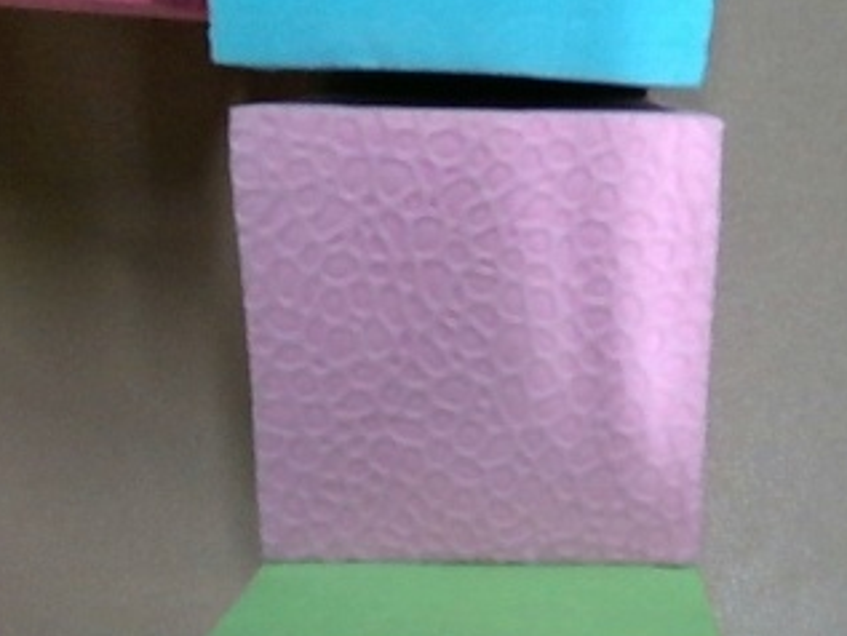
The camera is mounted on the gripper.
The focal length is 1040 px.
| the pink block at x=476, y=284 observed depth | 129 millimetres |
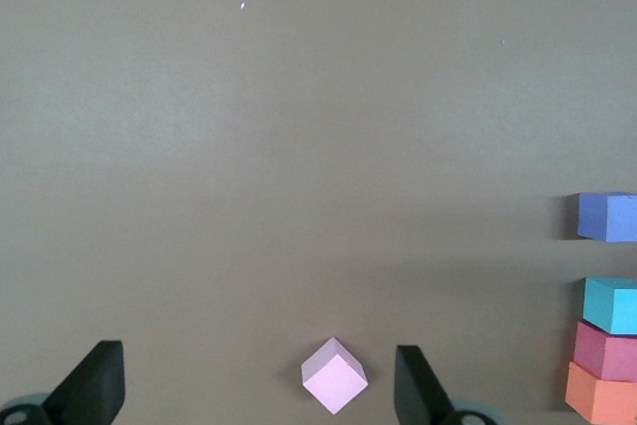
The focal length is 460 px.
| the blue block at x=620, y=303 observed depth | 597 millimetres |
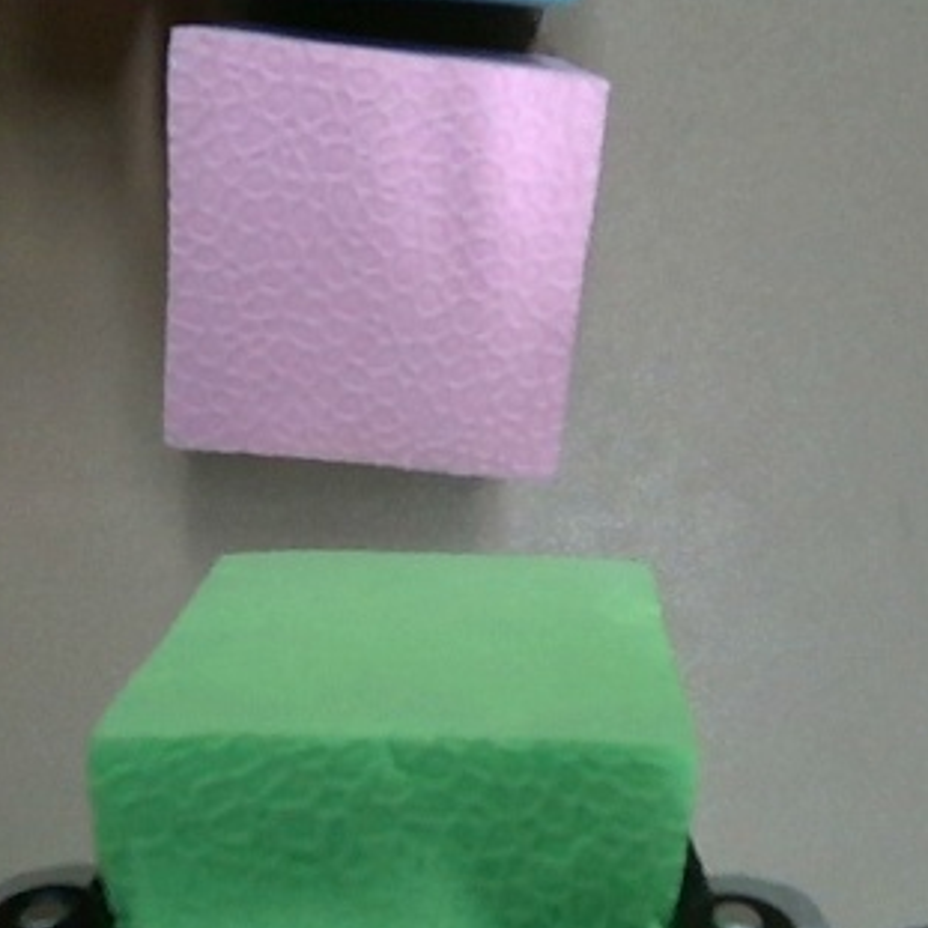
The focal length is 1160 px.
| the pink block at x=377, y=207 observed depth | 161 millimetres |
